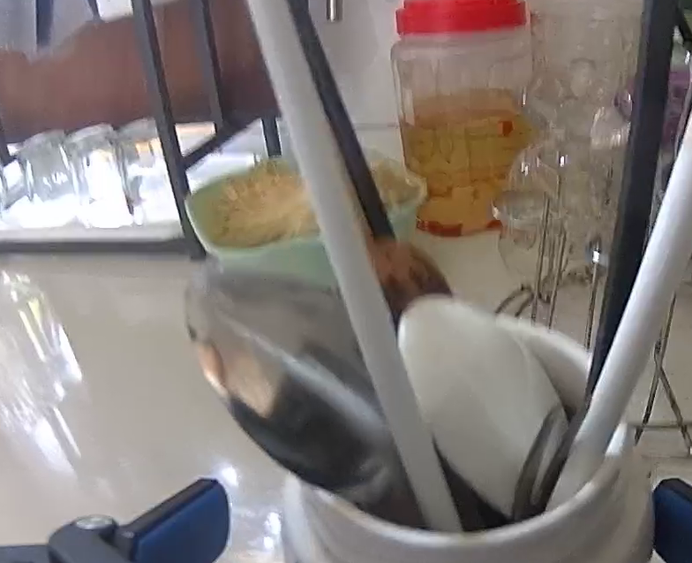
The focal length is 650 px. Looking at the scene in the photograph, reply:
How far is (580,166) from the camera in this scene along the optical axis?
0.995ft

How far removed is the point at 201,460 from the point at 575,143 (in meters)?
0.240

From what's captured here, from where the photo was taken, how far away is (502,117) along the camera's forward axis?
44.2 cm

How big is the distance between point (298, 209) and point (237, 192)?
0.329 ft

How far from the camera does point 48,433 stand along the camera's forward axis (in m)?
0.344

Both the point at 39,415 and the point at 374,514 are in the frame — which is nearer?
the point at 374,514

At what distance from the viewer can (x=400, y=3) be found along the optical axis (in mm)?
507

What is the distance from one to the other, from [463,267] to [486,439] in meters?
0.332

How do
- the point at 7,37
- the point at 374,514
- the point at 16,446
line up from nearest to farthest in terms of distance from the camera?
the point at 374,514 < the point at 16,446 < the point at 7,37

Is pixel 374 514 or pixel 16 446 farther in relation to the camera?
pixel 16 446

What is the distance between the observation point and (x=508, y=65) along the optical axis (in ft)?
1.391

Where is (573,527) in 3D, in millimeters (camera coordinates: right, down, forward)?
(35, 38, 91)

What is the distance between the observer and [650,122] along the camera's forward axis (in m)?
0.107

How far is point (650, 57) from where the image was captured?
0.343ft

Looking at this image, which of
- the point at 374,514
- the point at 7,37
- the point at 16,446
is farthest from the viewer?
the point at 7,37

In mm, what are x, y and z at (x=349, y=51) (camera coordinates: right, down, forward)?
(0, -200, 546)

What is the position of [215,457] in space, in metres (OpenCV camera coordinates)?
(-0.065, 0.085, 0.308)

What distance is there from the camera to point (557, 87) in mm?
393

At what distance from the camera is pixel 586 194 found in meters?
0.307

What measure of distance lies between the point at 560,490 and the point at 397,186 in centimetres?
28.3

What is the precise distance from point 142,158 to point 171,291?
146mm

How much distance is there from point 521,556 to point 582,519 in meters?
0.012
